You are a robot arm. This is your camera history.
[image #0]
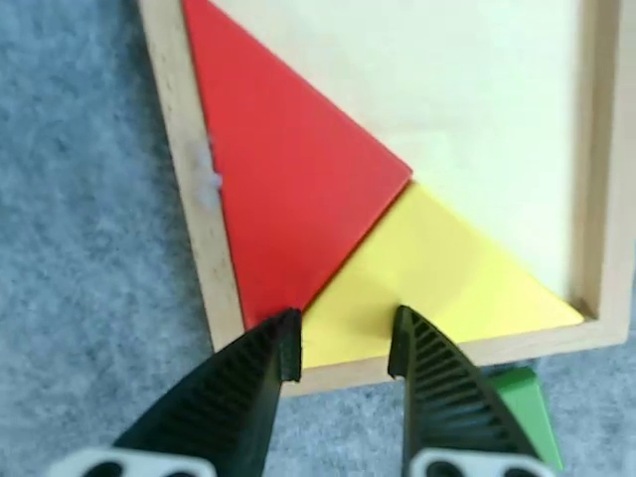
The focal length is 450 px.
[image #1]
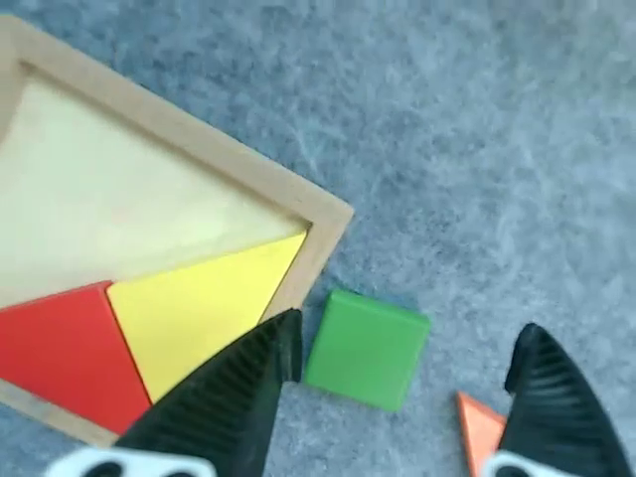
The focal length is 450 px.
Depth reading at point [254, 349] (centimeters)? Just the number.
10.4
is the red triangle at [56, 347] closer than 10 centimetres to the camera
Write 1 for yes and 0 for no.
0
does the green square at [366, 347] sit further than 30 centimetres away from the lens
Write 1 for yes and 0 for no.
0
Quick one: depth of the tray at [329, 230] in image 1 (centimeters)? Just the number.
14.5
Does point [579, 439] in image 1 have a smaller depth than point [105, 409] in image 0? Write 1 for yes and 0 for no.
1
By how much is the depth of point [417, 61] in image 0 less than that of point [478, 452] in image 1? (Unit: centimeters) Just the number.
4.9
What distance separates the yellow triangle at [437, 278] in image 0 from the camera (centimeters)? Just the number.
12.1
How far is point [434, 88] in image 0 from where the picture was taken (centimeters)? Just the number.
11.4
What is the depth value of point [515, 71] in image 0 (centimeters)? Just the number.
11.5
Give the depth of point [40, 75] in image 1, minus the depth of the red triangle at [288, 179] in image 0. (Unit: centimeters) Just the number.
3.1
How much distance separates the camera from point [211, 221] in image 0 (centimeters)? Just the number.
11.1
